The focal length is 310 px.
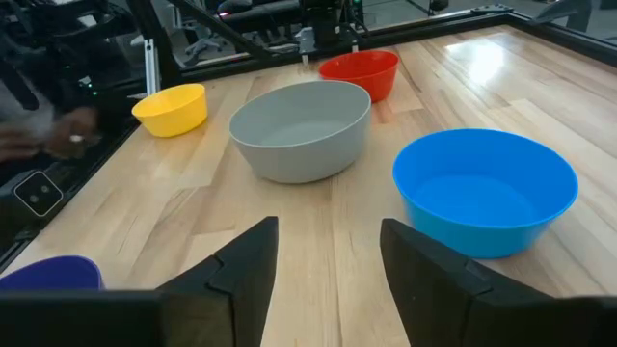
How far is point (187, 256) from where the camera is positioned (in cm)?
28.1

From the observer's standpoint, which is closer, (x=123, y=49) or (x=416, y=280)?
(x=416, y=280)

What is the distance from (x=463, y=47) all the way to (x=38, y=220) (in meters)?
0.697

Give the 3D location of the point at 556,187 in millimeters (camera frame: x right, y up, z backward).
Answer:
(178, -8, -219)

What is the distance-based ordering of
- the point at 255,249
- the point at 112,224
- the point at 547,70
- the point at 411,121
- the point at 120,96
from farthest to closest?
the point at 120,96
the point at 547,70
the point at 411,121
the point at 112,224
the point at 255,249

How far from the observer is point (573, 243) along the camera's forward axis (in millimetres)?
224

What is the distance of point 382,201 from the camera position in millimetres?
291

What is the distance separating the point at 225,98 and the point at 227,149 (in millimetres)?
202

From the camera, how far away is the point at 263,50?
0.683m

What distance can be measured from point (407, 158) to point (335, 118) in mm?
156

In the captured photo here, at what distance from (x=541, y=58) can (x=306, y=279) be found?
19.55 inches

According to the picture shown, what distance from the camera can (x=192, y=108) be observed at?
0.483 meters

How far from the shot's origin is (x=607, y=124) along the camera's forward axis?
1.046 feet

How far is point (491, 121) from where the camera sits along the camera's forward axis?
361 millimetres

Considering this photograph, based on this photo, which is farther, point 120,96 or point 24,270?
point 120,96

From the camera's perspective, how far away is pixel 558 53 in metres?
0.473

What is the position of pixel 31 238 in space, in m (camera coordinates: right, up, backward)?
(-0.308, -0.071, -0.347)

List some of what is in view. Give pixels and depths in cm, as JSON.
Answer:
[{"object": "light blue bowl", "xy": [486, 189], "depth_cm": 26.9}, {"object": "grey bowl", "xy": [301, 129], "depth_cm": 41.7}]
